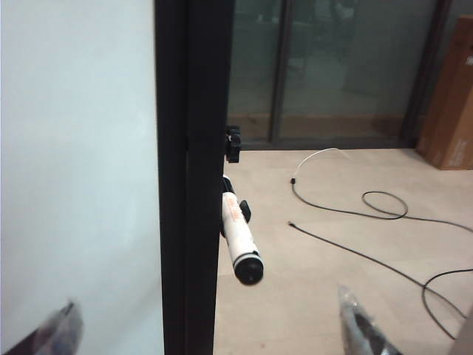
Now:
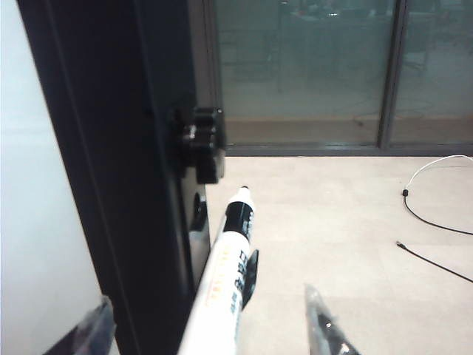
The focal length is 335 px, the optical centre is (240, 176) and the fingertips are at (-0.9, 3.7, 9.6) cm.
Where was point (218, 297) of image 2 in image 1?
[238, 218]
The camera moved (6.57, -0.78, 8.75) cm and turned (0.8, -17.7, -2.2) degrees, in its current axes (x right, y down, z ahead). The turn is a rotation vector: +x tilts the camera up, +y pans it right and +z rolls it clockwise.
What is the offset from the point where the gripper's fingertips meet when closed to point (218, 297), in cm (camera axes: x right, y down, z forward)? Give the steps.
In image 1: (238, 218)
Lens distortion: small
Without the rotation = (238, 218) rotated by (-0.8, 17.7, 2.2) degrees = (343, 227)
Disparity in x = 343 − 218 = 125 px
Pixels from centre = 343 − 240 = 103 px
Depth = (focal length × move right − pixels from centre × move ahead) / disparity = (335 × 6.57 − 103 × 8.75) / 125 = (2200.95 − 901.25) / 125 = 1299.7 / 125 = 10.4 cm
Right of the camera = (x − centre x) × depth / focal length = (218 − 240) × 10.4 / 335 = -0.7 cm
Down from the camera = (y − centre y) × depth / focal length = (297 − 176) × 10.4 / 335 = 3.8 cm
Offset = (right, down, depth) − fingertips = (-0.7, 3.8, 10.4) − (-0.9, 3.7, 9.6) = (0.2, 0.1, 0.8) cm
If I closed now, would that point be between the fingertips? maybe
